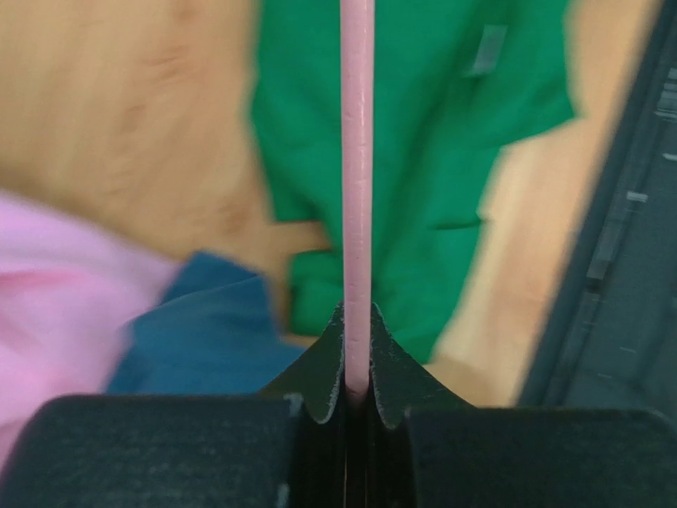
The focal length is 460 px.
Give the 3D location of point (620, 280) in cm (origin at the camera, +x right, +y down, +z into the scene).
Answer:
(23.8, 2.2, 37.3)

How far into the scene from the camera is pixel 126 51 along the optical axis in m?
0.38

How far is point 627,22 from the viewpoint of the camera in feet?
1.19

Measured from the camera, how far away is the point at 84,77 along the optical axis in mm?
382

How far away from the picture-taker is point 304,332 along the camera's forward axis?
366 millimetres

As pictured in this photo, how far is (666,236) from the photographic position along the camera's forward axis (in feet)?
1.21

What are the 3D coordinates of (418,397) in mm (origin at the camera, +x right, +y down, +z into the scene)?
(14, 25, 78)

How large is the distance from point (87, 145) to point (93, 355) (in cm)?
17.9

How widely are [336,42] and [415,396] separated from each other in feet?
1.02

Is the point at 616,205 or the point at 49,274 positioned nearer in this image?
the point at 49,274

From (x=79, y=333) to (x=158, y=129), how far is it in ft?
0.57

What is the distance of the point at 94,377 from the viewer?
306 mm

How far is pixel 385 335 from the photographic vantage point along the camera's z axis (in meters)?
0.12

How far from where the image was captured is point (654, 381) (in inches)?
14.63

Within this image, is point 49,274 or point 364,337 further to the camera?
point 49,274

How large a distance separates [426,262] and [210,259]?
17.4cm

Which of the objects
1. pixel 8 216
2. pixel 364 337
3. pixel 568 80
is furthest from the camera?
pixel 568 80

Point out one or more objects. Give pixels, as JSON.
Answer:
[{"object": "hanger", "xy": [357, 159]}]
